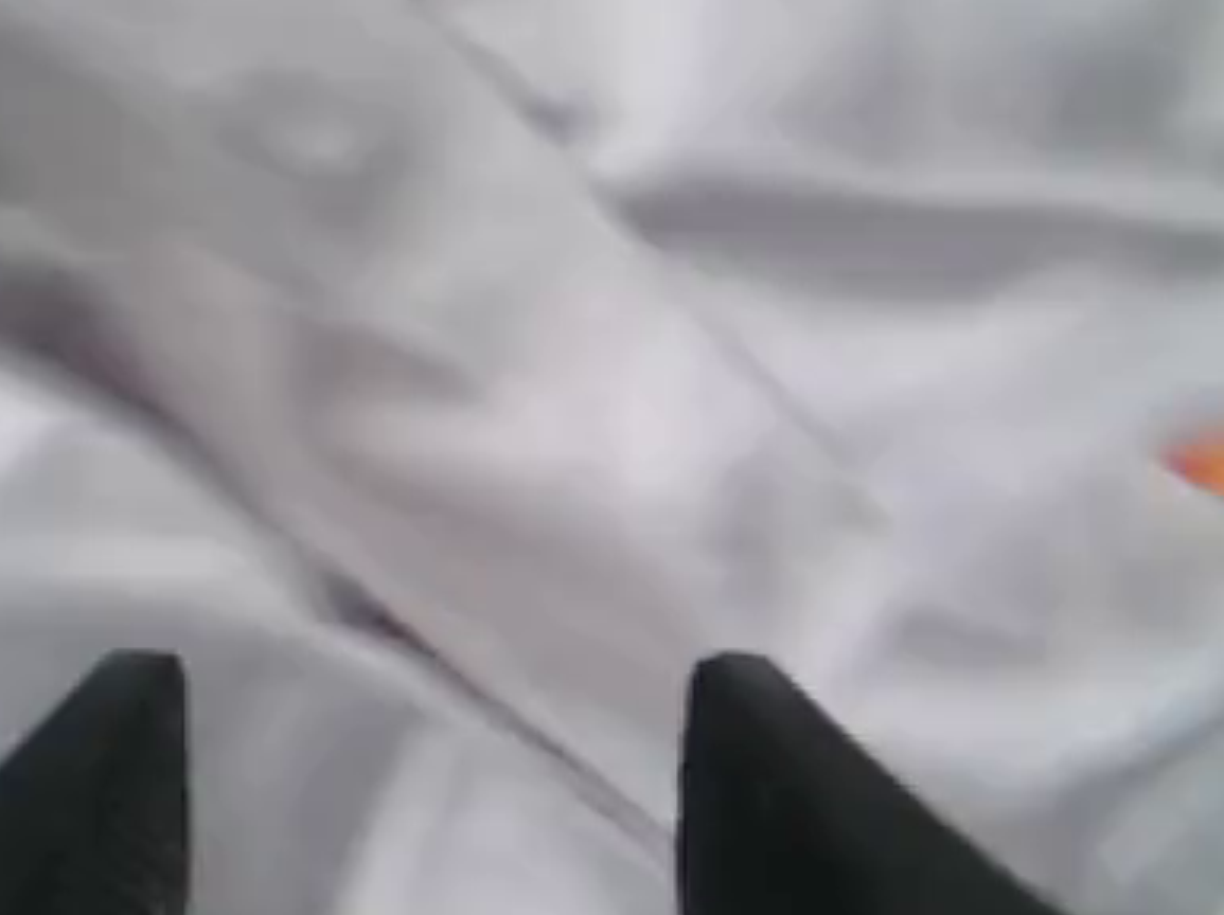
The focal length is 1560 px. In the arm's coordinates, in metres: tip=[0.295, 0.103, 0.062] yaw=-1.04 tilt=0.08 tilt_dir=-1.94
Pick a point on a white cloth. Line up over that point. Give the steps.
White cloth: pixel (465, 363)
Spot straight below the gripper: (391, 348)
Error right in the image ≈ 0.009 m
Error up in the image ≈ -0.002 m
Image right, in the arm's axes = (cos(yaw), sin(yaw)) = (cos(-1.04), sin(-1.04)) = (0.506, -0.862)
Image up, in the arm's axes = (-sin(yaw), cos(yaw)) = (0.862, 0.506)
Move = error right × image right + error up × image up = 0.009 × (0.506, -0.862) + (-0.002) × (0.862, 0.506) = (0.003, -0.009) m
Goal = tip + move = (0.295, 0.103) + (0.003, -0.009) = (0.298, 0.094) m
Distance to move = √(0.003² + (-0.009)²) = 0.009 m
Lined up to begin with (within 0.02 m)? 0.009 < 0.02, so yes
